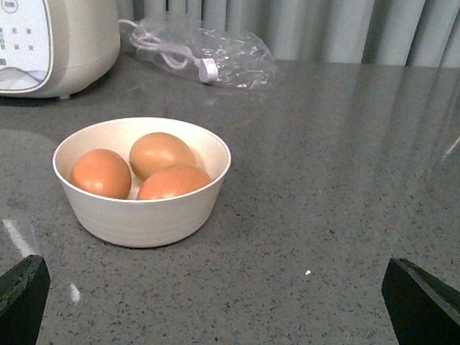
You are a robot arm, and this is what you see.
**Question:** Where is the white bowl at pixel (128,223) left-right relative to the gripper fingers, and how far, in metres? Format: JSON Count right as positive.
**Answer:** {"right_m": -0.036}

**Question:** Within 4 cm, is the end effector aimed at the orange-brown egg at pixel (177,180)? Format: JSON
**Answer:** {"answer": false}

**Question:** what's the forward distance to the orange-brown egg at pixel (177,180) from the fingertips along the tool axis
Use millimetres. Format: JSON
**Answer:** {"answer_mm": 147}

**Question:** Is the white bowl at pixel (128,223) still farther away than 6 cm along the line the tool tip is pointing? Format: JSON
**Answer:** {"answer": true}

